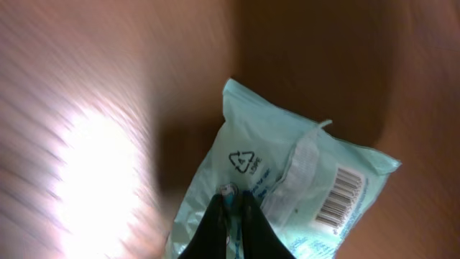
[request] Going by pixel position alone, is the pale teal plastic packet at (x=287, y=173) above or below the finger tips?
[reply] Above
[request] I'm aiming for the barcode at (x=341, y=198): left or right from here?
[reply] Right
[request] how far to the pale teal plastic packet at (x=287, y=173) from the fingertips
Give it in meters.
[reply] 0.031 meters
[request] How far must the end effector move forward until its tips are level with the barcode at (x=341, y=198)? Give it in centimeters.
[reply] 1.3 centimeters
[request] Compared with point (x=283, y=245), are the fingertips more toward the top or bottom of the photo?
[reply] Top
